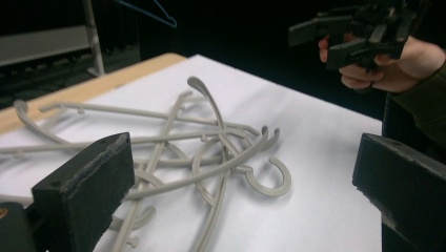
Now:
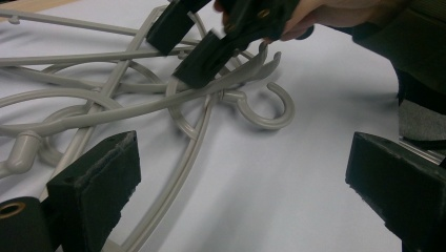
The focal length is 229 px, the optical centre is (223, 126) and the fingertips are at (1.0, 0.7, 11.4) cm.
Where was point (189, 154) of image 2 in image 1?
[211, 220]
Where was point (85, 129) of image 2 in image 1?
[137, 201]
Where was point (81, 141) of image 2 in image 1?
[135, 211]
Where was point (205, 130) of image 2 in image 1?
[222, 199]
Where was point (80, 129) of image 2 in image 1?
[133, 201]
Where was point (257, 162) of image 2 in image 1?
[262, 226]
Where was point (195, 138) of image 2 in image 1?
[215, 206]
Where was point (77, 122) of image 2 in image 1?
[130, 195]
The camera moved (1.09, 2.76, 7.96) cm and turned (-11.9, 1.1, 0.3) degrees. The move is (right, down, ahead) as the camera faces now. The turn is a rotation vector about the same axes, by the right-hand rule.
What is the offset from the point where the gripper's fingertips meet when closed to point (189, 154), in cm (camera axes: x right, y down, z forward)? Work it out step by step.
Match in image 1: (211, 220)
Lens distortion: small
Corrected for the turn = (211, 220) rotated by (11.9, -1.1, -0.3) degrees = (208, 168)
Disparity in x = 208 - 189 = 19 px
Pixels from centre = 208 - 223 = -15 px
Depth = (focal length · move right - pixels from centre · move ahead) / disparity = (229 · 1.09 - (-15) · 7.96) / 19 = (249.61 - (-119.4)) / 19 = 369.01 / 19 = 19.4 cm
Right of the camera = (x - centre x) · depth / focal length = (189 - 223) · 19.4 / 229 = -2.9 cm
Down from the camera = (y - centre y) · depth / focal length = (154 - 126) · 19.4 / 229 = 2.4 cm
Offset = (right, down, depth) - fingertips = (-2.9, 2.4, 19.4) - (1.0, 0.7, 11.4) = (-3.9, 1.7, 8.0) cm
Is that point where the fingertips would close? no
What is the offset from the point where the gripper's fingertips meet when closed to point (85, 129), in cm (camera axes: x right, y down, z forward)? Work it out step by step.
Match in image 1: (137, 201)
Lens distortion: small
Corrected for the turn = (137, 201) rotated by (11.9, -1.1, -0.3) degrees = (136, 152)
Disparity in x = 136 - 85 = 51 px
Pixels from centre = 136 - 223 = -87 px
Depth = (focal length · move right - pixels from centre · move ahead) / disparity = (229 · 1.09 - (-87) · 7.96) / 51 = (249.61 - (-692.52)) / 51 = 942.13 / 51 = 18.5 cm
Right of the camera = (x - centre x) · depth / focal length = (85 - 223) · 18.5 / 229 = -11.1 cm
Down from the camera = (y - centre y) · depth / focal length = (129 - 126) · 18.5 / 229 = 0.2 cm
Offset = (right, down, depth) - fingertips = (-11.1, 0.2, 18.5) - (1.0, 0.7, 11.4) = (-12.1, -0.5, 7.1) cm
Is that point where the fingertips would close? no
